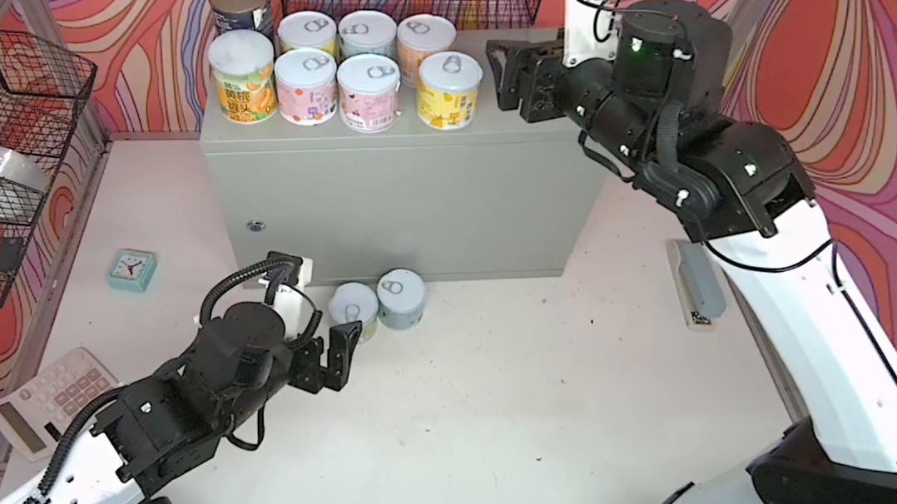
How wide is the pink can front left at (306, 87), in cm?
7.3
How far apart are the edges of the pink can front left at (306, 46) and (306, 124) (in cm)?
9.7
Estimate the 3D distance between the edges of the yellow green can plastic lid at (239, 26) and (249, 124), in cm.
11.7
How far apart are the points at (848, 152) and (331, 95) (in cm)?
71.9
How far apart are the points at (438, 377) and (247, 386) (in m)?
0.441
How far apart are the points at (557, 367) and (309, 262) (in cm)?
48.3
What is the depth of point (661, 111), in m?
0.431
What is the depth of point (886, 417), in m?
0.398
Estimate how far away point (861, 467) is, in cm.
41.1
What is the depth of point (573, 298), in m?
1.005
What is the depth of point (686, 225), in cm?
44.8
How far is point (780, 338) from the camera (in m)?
0.434
